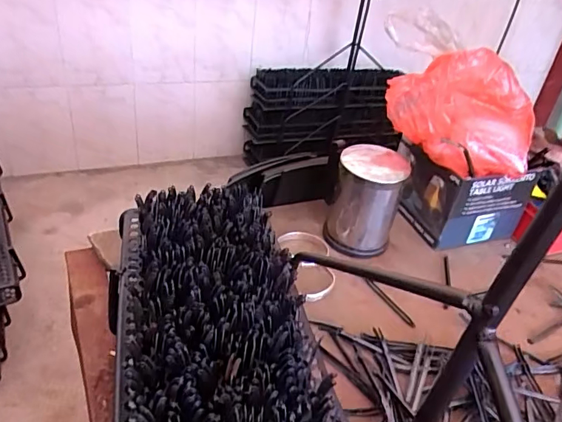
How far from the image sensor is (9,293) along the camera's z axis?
0.84 meters

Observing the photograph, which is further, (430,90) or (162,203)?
(430,90)

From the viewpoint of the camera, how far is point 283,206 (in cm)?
64.8

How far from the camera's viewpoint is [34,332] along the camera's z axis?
42.11 inches

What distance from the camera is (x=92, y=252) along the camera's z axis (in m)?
0.54

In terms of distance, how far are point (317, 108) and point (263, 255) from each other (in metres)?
1.29

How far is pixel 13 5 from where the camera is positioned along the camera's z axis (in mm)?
1109

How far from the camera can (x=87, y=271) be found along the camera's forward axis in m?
0.51

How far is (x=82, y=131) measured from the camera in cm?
146.9

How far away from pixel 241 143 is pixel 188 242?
1.37m

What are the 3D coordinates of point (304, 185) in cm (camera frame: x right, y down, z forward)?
(3.1, -3.5, 63.8)

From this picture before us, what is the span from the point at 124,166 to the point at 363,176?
1285 millimetres

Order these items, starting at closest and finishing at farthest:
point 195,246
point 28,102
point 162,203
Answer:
point 195,246, point 162,203, point 28,102

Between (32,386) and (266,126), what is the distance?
3.323 feet

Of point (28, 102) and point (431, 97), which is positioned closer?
point (431, 97)

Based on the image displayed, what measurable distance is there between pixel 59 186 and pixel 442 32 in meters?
1.27

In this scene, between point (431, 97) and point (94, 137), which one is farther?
point (94, 137)

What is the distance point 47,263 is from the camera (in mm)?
1220

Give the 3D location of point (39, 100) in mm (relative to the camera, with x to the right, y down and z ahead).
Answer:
(-677, -309, 1331)

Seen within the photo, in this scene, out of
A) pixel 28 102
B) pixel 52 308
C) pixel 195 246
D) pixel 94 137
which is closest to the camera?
pixel 195 246

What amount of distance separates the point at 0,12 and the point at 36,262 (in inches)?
23.85

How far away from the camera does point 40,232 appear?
4.330 feet

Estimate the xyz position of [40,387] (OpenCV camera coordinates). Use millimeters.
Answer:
(-488, 357, 965)
